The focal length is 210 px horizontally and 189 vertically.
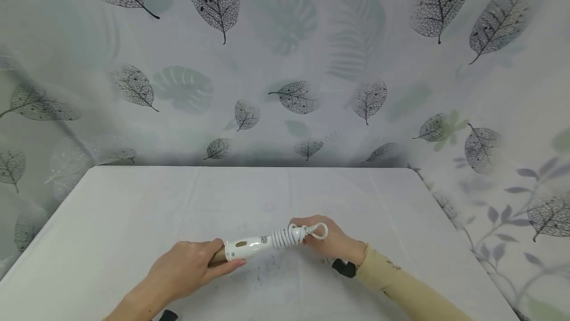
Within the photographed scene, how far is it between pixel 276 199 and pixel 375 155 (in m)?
0.42

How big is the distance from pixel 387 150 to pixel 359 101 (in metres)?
0.28

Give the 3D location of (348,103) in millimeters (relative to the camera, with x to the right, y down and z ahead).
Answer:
(178, -173, 575)

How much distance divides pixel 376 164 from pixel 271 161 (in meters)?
0.39

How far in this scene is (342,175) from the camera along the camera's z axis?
670 mm

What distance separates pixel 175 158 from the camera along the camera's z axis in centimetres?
69.3

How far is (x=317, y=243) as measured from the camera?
38.4cm

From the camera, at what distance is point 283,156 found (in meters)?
0.74

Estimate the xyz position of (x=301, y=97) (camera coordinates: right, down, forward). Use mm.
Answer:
(48, -183, 549)

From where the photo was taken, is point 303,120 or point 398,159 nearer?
point 303,120

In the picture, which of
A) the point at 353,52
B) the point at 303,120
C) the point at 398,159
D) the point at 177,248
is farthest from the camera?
the point at 398,159

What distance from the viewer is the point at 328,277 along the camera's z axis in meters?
0.46

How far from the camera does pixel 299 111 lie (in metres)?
0.59

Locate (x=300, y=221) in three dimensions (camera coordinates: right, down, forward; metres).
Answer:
(0.034, 0.131, 0.409)

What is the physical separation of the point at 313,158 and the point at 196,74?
458mm

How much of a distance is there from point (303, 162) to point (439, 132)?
0.42 meters

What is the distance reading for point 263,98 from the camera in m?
0.55

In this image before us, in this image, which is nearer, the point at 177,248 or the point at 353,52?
the point at 177,248

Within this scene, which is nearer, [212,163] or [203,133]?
[203,133]

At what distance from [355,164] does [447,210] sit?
30.4 cm

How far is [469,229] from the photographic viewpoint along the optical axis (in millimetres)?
526

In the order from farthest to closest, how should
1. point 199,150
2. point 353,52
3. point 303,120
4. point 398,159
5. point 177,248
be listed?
1. point 398,159
2. point 199,150
3. point 303,120
4. point 353,52
5. point 177,248

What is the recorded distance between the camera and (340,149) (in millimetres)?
719
